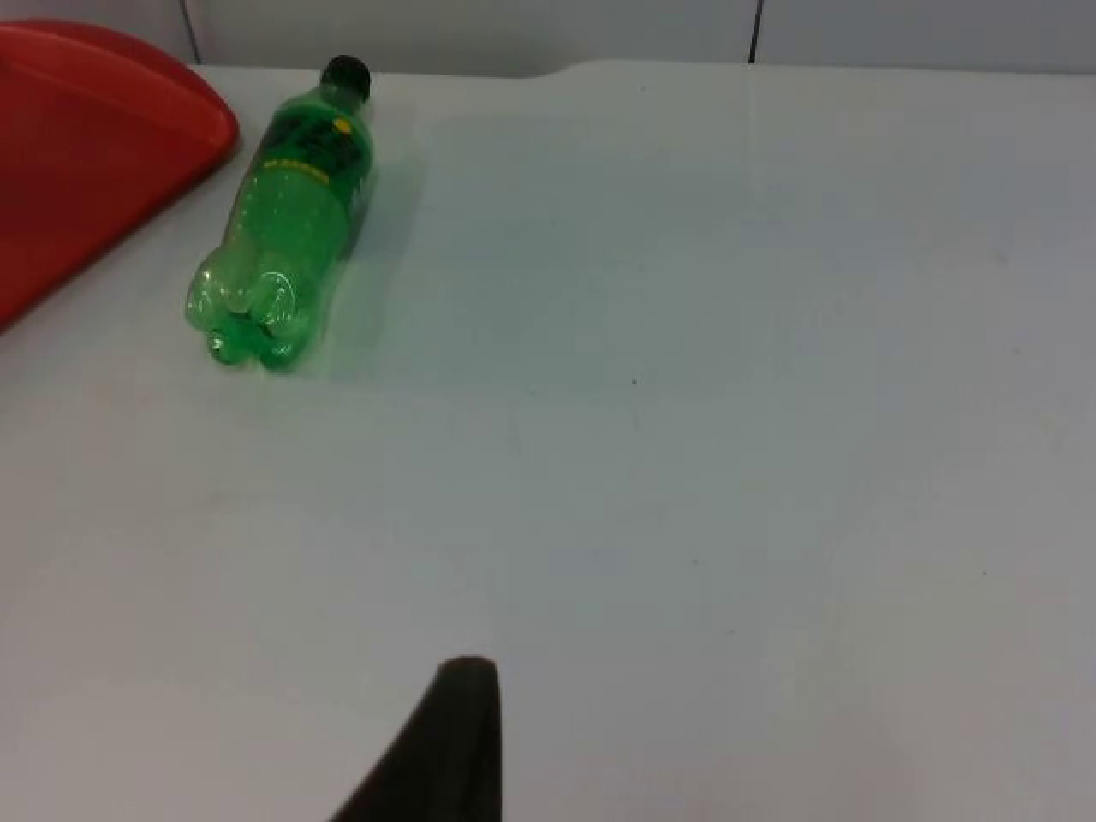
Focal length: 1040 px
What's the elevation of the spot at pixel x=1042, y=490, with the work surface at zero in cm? 0.0
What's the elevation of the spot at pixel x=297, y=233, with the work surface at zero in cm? 4.9
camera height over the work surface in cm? 38.1
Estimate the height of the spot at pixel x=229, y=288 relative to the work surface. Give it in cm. 4.8
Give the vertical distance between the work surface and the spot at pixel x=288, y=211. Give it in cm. 5.3
